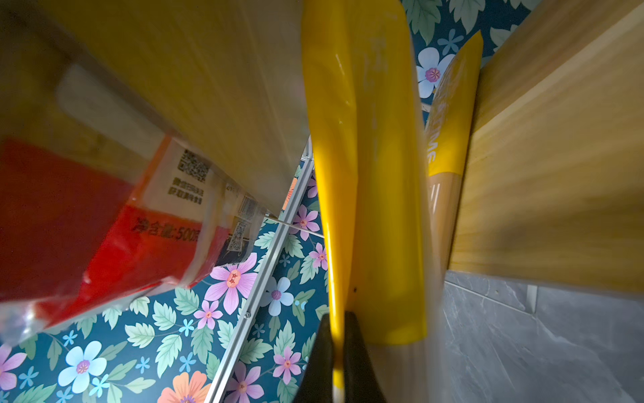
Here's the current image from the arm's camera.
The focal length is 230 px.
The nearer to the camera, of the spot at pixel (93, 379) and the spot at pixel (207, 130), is the spot at pixel (207, 130).
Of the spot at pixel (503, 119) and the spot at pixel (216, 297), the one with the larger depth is the spot at pixel (216, 297).
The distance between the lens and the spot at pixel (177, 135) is 3.4 inches.
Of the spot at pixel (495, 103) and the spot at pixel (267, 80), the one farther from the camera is the spot at pixel (495, 103).
